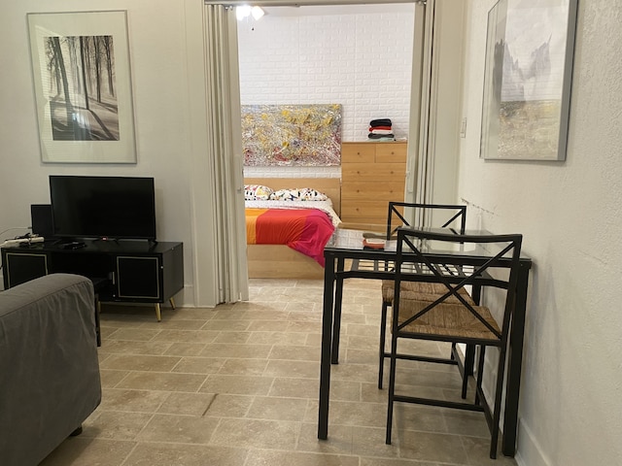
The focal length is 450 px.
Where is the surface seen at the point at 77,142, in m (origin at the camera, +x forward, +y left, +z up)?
(3.55, 1.83, 0.71)

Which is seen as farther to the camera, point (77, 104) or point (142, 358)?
point (77, 104)

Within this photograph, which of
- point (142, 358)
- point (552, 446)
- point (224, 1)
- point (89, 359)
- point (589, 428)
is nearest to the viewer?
point (589, 428)

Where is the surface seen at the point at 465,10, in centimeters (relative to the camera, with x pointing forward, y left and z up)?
(305, -103, 150)

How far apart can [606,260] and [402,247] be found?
2.52ft

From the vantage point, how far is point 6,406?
1.41 meters

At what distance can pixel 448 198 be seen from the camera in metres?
3.30

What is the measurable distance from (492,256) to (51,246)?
10.1 ft

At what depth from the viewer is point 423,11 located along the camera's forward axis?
317 centimetres

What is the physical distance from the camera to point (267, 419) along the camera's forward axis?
2088 millimetres

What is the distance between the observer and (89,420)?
6.78ft

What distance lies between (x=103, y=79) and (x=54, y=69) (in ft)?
1.34

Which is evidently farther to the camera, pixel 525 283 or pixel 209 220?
pixel 209 220

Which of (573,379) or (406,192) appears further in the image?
(406,192)

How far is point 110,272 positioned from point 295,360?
1.69m

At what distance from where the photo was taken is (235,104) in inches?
136

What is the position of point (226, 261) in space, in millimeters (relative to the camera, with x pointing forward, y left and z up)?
(3668, 678, -231)

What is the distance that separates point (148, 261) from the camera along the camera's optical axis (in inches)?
127

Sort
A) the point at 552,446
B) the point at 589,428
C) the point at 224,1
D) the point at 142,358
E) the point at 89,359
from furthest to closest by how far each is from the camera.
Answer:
the point at 224,1
the point at 142,358
the point at 89,359
the point at 552,446
the point at 589,428

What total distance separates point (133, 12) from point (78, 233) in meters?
1.71

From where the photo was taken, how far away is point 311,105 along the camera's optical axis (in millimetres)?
6164

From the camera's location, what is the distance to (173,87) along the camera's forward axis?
11.2ft

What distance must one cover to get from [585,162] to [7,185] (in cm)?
405
